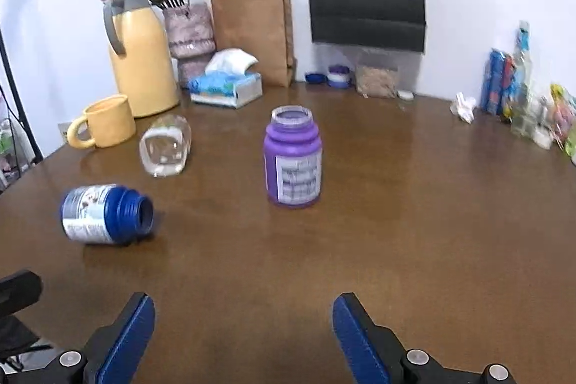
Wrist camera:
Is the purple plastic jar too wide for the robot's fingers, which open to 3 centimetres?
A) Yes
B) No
A
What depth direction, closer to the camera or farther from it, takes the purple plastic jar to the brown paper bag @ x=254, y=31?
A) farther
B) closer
A
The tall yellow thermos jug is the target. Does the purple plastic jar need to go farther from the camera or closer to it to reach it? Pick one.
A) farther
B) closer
A
